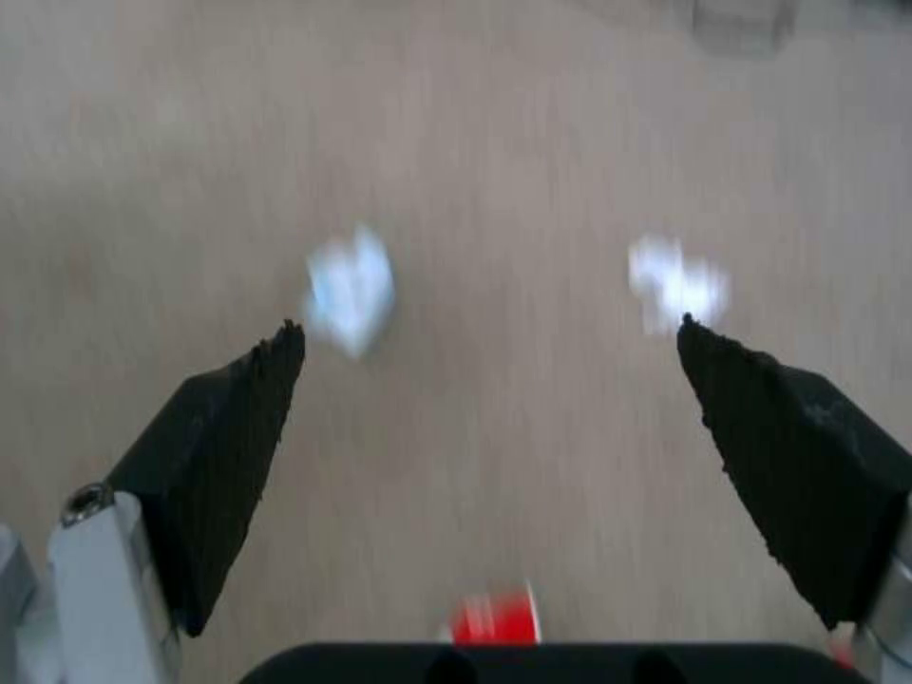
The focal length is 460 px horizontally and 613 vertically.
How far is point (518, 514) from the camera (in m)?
0.44
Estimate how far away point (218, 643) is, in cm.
36.9
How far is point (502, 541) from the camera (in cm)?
42.6
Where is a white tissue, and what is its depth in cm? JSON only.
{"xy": [673, 286], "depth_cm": 63.4}
